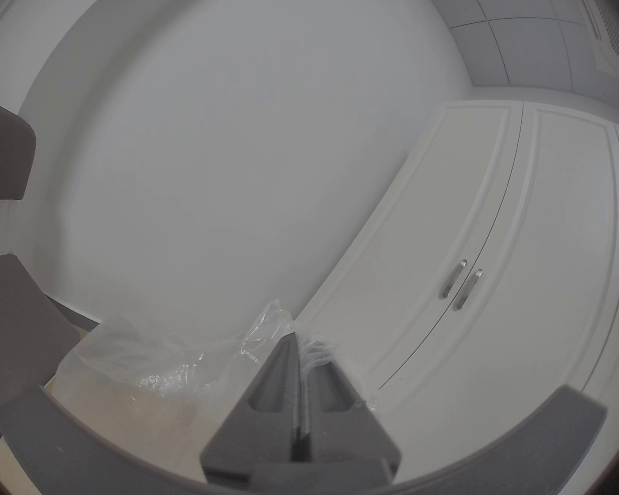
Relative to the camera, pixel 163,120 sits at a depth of 0.430 m.
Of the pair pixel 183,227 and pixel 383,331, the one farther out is pixel 183,227.
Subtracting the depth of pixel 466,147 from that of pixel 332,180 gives 0.301 m.
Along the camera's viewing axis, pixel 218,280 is 0.743 m out.
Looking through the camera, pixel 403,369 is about 0.396 m away.
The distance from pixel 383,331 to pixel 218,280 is 0.638 m.
